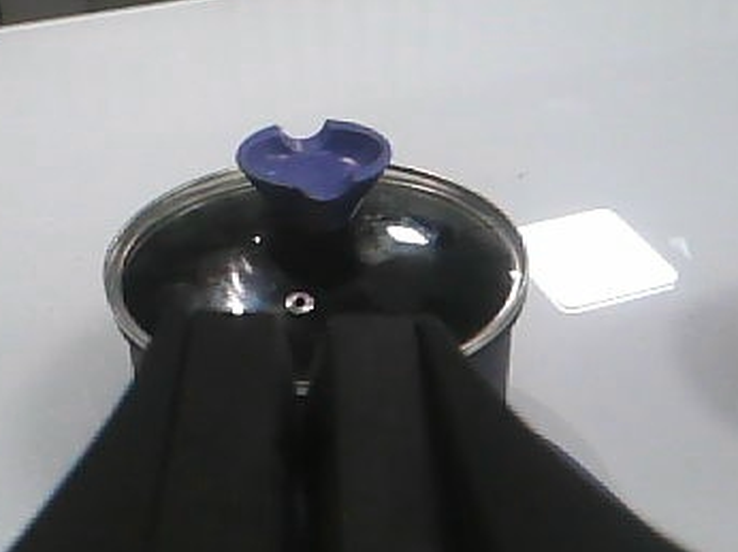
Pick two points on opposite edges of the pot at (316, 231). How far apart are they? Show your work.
Real size ≈ 16.9 cm
Edges: (107, 256), (523, 256)
Apparent size = 523 - 107 = 416 px
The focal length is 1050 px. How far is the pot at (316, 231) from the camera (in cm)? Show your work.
Distance = focal length * real size / apparent size = 1050 * 16.9 / 416 = 42.7 cm
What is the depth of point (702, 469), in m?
0.438
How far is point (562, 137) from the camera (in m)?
0.694
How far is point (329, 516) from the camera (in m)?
0.090
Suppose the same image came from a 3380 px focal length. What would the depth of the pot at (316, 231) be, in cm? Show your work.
Distance = focal length * real size / apparent size = 3380 * 16.9 / 416 = 137.3 cm
